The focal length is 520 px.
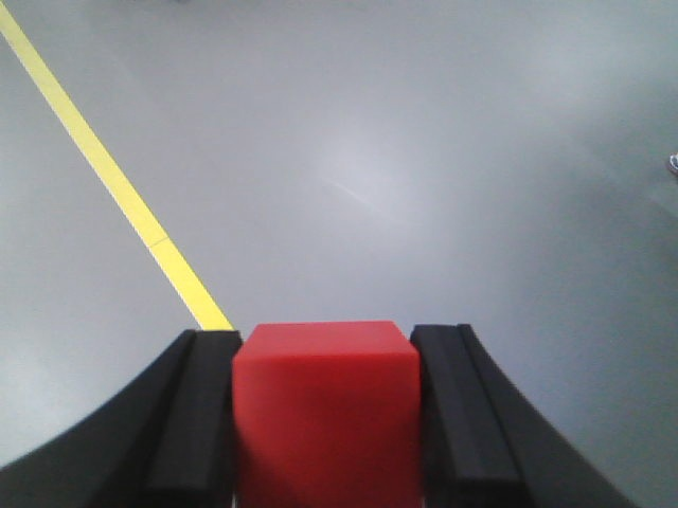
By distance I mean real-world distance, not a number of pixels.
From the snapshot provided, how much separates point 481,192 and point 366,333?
1337mm

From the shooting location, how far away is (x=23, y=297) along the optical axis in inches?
45.03

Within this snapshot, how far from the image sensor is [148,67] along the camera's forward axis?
155.7 cm

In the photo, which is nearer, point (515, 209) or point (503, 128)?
point (515, 209)

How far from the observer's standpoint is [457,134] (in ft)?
4.882

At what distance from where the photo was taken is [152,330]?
44.05 inches

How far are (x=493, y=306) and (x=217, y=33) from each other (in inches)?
46.17

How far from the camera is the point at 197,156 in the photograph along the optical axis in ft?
4.537

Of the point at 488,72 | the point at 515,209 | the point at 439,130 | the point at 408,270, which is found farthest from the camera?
the point at 488,72

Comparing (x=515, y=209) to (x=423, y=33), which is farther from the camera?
(x=423, y=33)

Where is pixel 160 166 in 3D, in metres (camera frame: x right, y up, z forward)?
(-0.431, 0.169, 1.358)

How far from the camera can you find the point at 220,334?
0.368 feet

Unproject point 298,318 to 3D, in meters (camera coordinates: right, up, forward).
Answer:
(-0.064, -0.192, 1.159)

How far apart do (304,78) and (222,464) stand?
5.131 feet

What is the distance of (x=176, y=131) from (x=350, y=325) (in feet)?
4.589

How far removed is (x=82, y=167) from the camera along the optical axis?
1.340 meters

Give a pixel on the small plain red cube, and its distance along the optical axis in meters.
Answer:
[327, 418], 0.101 meters

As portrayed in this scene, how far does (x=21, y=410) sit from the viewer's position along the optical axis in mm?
1026
